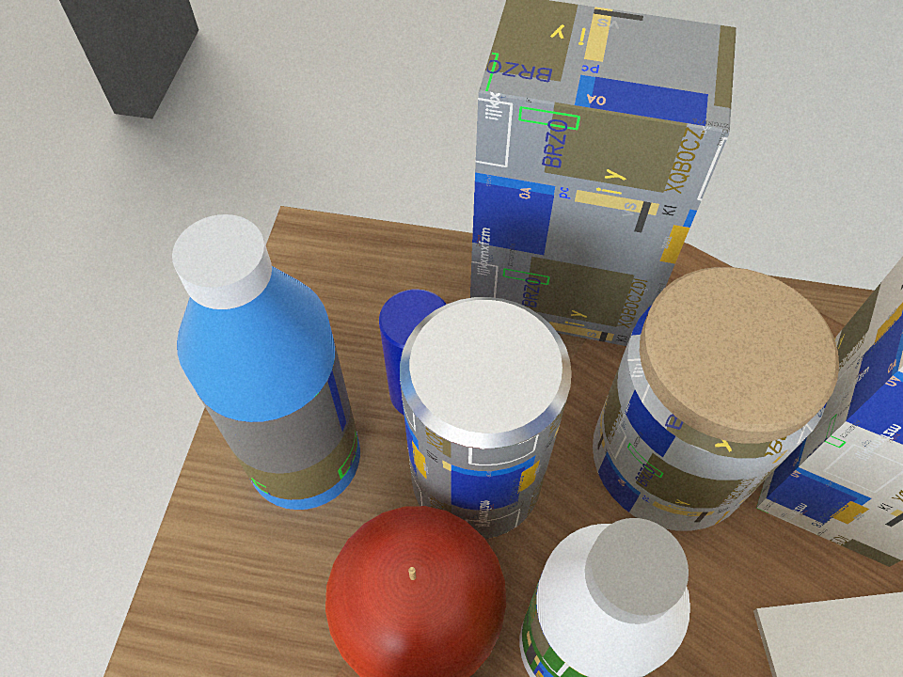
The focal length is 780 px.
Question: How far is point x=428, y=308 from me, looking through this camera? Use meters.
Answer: 0.366

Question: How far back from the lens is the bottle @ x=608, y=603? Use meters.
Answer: 0.239

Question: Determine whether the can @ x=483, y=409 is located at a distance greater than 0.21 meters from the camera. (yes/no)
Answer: yes

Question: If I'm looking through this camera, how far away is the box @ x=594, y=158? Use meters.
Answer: 0.326

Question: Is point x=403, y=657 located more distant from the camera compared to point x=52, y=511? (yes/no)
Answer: no

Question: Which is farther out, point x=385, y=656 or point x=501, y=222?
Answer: point x=501, y=222

